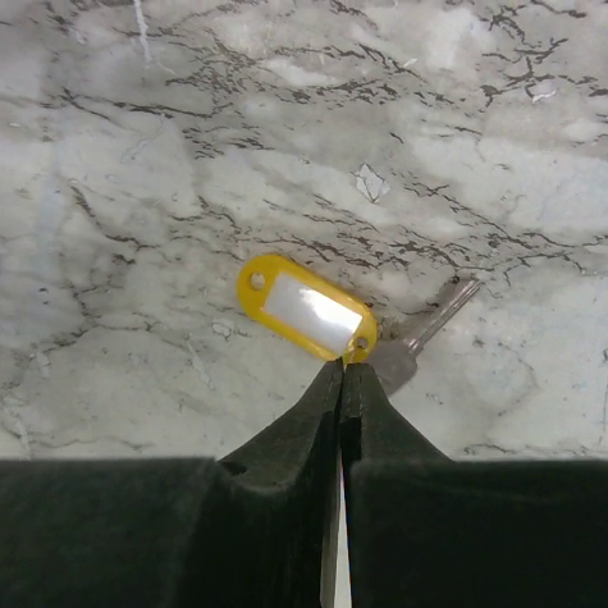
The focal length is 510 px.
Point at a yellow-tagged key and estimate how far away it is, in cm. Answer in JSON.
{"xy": [306, 307], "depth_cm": 16.1}
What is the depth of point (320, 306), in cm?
16.1
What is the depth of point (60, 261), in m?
0.16
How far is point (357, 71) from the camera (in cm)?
14.2
